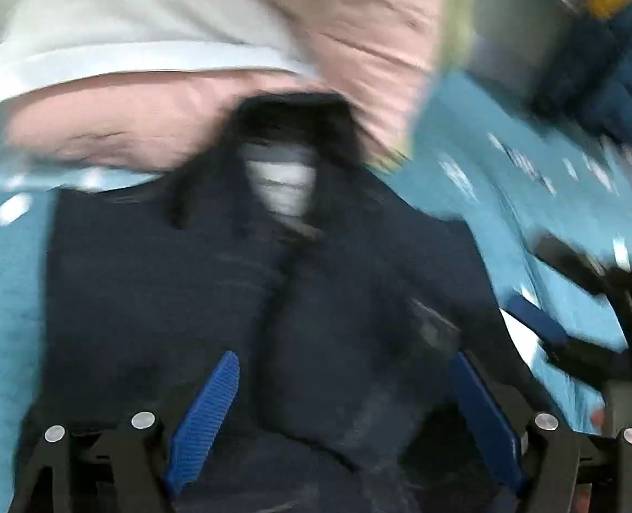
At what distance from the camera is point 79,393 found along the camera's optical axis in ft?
0.56

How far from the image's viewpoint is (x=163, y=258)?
24.8 centimetres

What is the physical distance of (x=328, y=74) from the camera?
284 mm

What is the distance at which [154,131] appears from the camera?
0.27 meters

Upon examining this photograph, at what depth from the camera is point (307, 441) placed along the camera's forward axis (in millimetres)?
193

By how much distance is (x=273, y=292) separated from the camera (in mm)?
253

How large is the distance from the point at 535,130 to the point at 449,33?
1.914 ft

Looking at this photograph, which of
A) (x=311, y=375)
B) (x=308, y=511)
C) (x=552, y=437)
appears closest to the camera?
(x=552, y=437)

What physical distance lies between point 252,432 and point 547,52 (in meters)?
1.26

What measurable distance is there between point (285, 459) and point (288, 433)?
0.059 feet

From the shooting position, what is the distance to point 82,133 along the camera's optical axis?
248 millimetres

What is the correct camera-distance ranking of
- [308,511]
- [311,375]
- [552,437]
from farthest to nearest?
[311,375] > [308,511] > [552,437]

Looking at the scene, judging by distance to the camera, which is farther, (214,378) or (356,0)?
(356,0)

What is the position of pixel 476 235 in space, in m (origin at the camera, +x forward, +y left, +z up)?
(0.393, -0.204, 0.028)

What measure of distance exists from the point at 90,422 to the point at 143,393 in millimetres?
45

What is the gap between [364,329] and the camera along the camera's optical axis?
0.808 ft

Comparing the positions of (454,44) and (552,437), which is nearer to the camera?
(552,437)

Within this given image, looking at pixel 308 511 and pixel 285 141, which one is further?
pixel 285 141

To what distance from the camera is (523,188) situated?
0.52 metres

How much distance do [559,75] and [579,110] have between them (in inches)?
4.26

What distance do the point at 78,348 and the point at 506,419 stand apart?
0.819ft

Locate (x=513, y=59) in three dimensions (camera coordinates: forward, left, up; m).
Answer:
(0.813, -0.624, 0.651)

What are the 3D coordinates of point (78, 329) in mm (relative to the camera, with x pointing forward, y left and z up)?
(195, 175, -51)
